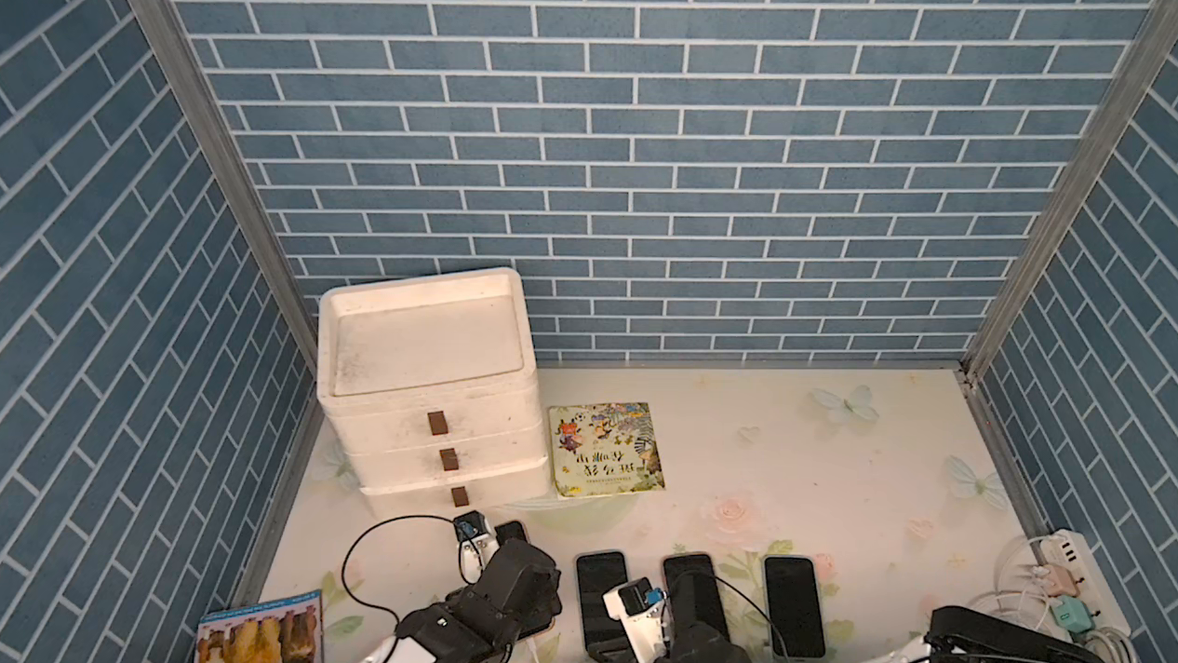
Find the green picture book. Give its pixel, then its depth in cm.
(606, 448), 111.4 cm
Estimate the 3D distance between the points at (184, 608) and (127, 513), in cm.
17.2
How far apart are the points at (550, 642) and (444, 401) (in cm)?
34.5
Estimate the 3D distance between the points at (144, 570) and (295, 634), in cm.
19.7
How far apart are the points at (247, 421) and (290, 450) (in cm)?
14.5
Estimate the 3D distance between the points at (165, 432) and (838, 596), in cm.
89.7
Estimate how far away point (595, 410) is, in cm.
115.6
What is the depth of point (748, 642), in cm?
90.7
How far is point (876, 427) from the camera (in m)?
1.157
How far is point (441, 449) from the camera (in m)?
0.931
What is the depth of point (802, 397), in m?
1.200
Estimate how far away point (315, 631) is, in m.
0.910
